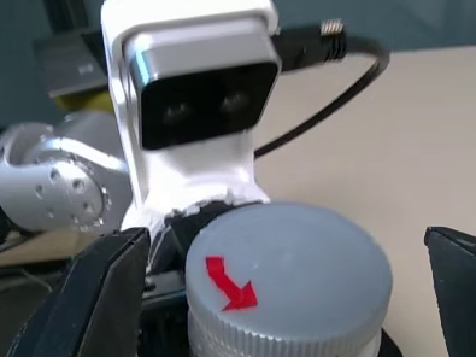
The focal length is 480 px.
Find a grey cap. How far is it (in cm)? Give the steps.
Pixel: (288, 284)
Edges: (187, 285), (391, 285)
Size in the image = 391 - 187 = 204 px
Actual size: about 5.1 cm
Depth = focal length * actual size / size in the image = 480 * 5.1 / 204 = 12.0 cm
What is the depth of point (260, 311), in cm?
11.3
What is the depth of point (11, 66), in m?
1.124
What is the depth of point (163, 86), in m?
0.155
